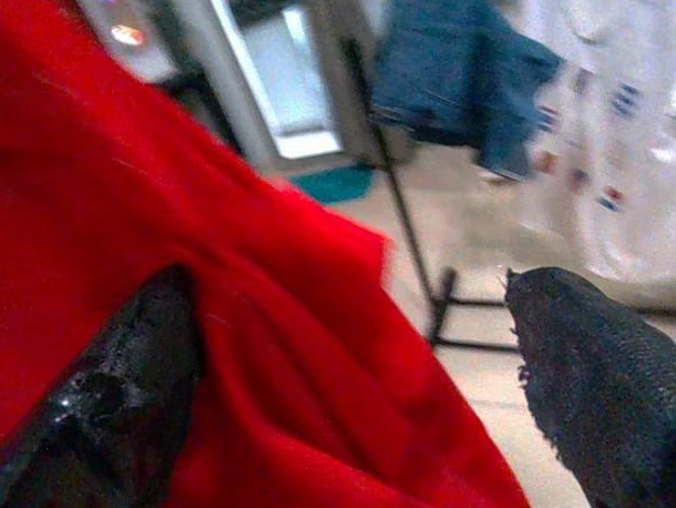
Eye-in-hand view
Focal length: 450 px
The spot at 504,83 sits 62.8 cm from the camera.
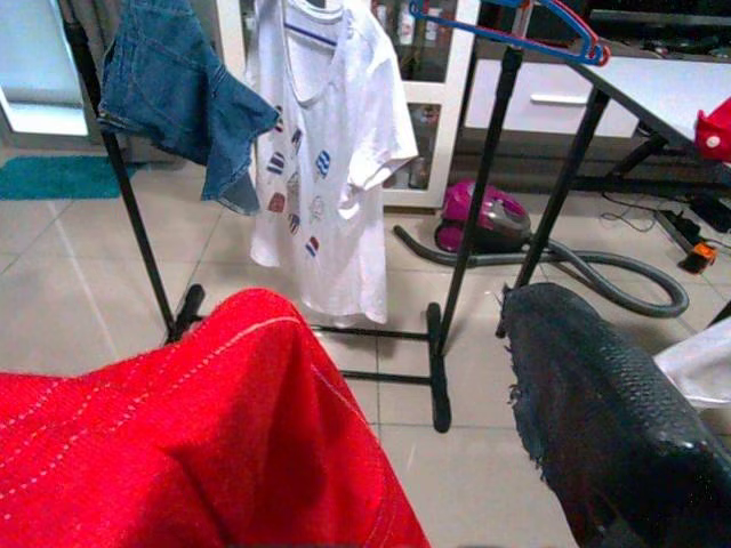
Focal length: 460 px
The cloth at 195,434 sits 6.8 cm from the camera.
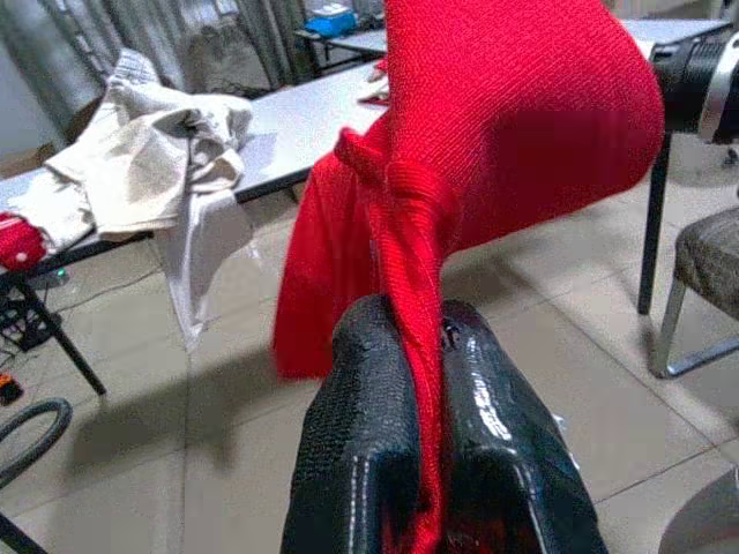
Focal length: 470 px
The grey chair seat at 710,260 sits 83.6 cm from the camera.
